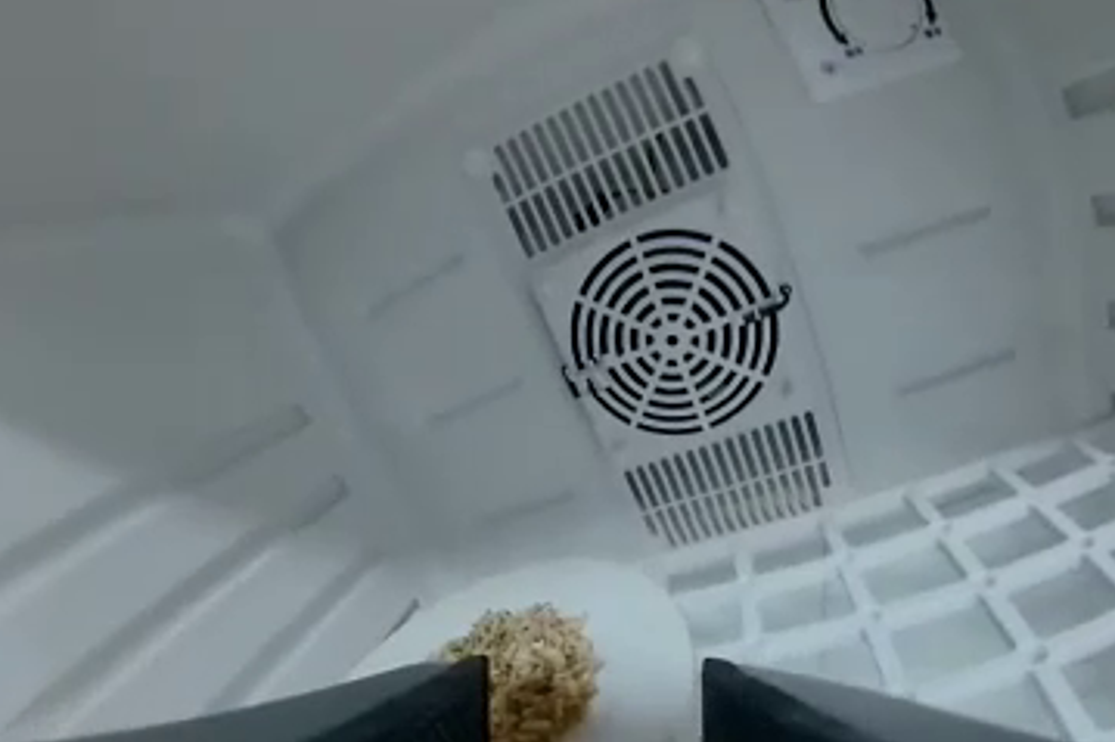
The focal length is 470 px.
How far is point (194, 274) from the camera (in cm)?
16.1
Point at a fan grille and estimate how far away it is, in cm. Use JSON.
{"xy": [672, 318], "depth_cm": 17.3}
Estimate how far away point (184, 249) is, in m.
0.156
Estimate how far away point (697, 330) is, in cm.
17.3
